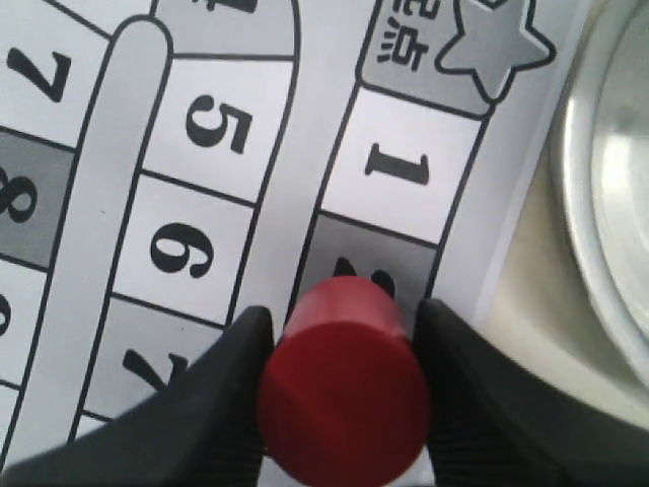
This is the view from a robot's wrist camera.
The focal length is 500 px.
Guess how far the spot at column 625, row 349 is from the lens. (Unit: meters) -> The depth is 0.129m.
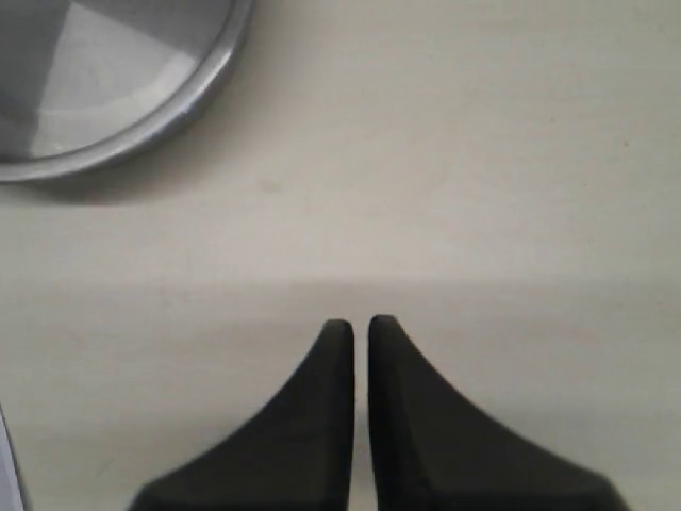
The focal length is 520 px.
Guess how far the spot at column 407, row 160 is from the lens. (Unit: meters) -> The depth is 0.230m.
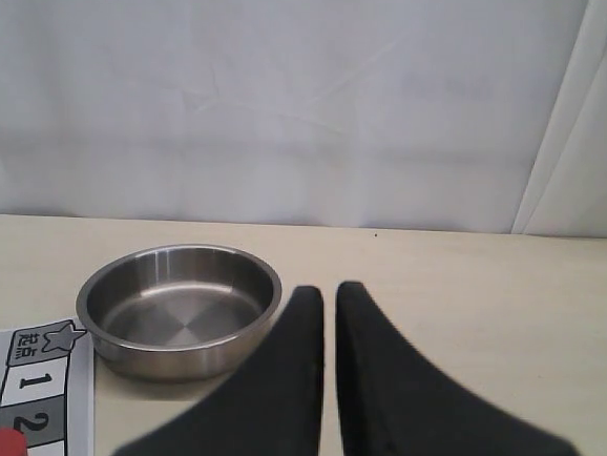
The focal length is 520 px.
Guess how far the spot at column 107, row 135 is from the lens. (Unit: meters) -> The depth is 0.679m.
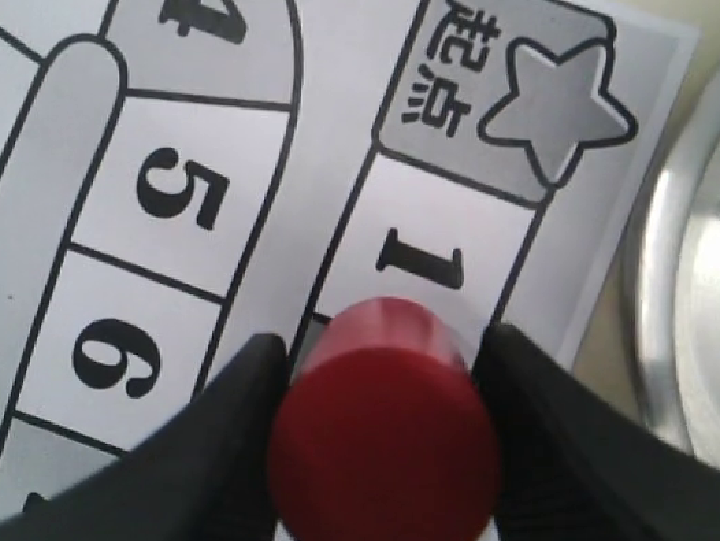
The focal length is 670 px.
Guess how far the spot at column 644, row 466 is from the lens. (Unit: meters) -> The depth is 0.073m.
